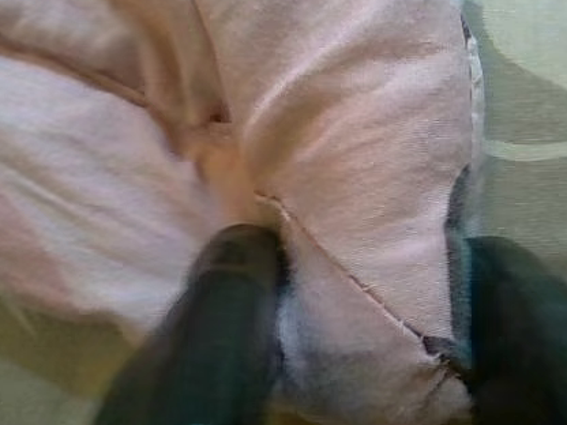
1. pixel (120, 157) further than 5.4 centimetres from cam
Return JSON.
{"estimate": true}
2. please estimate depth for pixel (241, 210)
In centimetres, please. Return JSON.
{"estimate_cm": 10.1}
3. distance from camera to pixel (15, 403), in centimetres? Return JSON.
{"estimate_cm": 11.0}
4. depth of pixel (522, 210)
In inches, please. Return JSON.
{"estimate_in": 3.6}
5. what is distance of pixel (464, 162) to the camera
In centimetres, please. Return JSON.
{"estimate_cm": 9.0}
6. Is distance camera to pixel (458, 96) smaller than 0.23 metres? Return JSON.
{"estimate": true}
